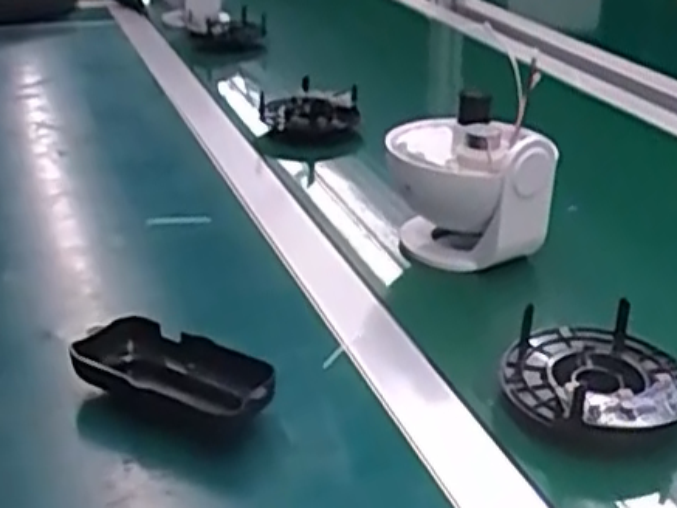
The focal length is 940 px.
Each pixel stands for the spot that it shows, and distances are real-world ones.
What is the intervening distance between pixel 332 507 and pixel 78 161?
20.24 inches

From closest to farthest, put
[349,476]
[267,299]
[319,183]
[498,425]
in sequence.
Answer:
[349,476]
[498,425]
[267,299]
[319,183]

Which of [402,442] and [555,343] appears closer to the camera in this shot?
[402,442]

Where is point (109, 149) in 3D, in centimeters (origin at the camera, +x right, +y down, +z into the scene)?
(-21.2, -9.6, 86.1)

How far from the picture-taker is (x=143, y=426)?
478mm

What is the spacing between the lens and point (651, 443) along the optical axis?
466mm

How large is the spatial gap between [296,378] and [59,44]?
0.726 m

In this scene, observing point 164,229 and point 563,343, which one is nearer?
point 563,343

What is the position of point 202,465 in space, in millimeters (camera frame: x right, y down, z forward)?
(-67, 104, 461)

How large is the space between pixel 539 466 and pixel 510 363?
5.8 centimetres

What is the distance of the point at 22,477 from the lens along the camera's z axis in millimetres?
441

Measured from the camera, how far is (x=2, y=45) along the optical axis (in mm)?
1209

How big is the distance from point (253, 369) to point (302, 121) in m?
0.430

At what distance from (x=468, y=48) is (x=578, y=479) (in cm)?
110.9

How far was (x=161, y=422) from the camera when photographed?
0.478 metres

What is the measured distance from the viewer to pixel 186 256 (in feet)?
2.235

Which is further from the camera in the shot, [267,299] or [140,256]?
[140,256]

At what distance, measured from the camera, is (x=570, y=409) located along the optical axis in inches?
18.65

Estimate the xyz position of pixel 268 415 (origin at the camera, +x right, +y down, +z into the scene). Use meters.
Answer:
(-0.036, 0.083, 0.481)

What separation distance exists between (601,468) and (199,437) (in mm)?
203

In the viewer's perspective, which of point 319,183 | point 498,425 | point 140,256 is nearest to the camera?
point 498,425

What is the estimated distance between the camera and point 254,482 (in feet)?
1.488

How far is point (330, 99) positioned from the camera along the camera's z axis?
897 millimetres
